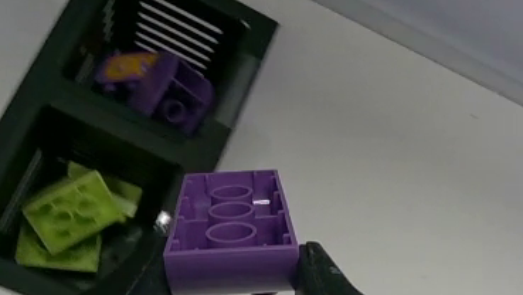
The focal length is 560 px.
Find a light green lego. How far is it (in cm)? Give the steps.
Position in the image: (71, 210)
Edge pixels: (34, 230), (110, 191)
Size in pixels = √((110 − 34)² + (230 − 191)²) = 85 px
Physical size ≈ 5.0 cm
Distance from the camera = focal length × physical size / size in pixels = 560 × 5.0 / 85 = 32.9 cm
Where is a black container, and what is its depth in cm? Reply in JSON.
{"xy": [133, 3], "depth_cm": 33.1}
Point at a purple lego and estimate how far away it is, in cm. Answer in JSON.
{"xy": [231, 244], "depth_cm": 14.2}
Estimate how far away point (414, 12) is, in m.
0.50
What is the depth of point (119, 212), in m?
0.33
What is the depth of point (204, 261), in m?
0.13
